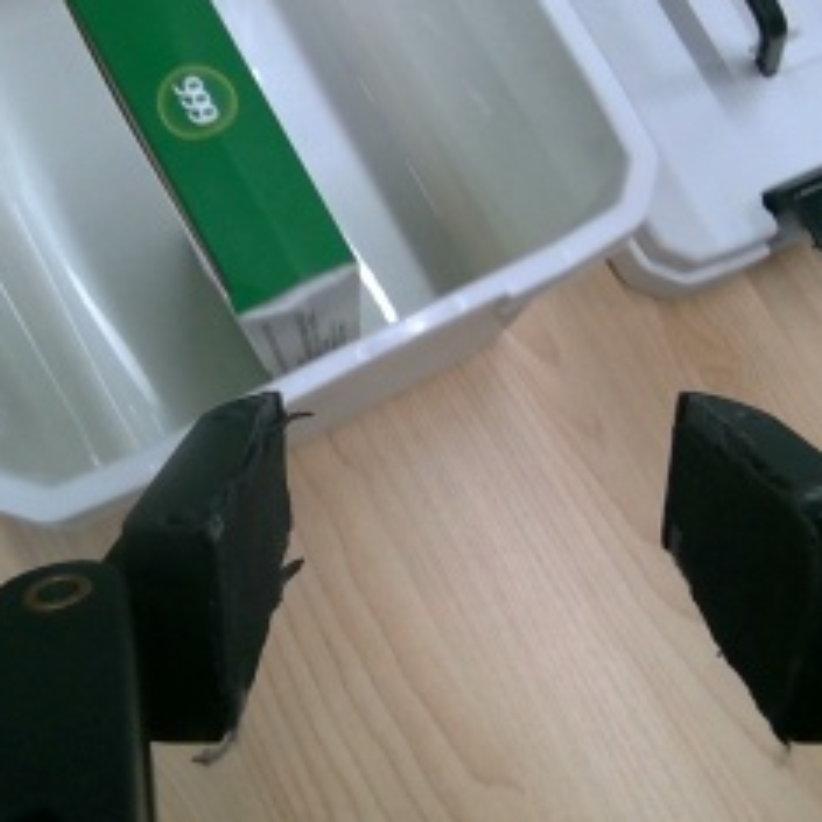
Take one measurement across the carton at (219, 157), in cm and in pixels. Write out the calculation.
True size: about 2.7 cm
Edge pixels: (165, 187), (282, 124)
Size in pixels = sqrt((282 - 165)^2 + (187 - 124)^2) = 133 px
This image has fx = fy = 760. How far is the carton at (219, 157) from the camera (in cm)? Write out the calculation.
Distance = focal length * true size / size in pixels = 760 * 2.7 / 133 = 15.4 cm
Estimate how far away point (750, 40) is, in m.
0.312
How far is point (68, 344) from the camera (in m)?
0.286
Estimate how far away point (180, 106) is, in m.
0.156
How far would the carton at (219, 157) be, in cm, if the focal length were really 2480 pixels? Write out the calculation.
Distance = focal length * true size / size in pixels = 2480 * 2.7 / 133 = 50.3 cm
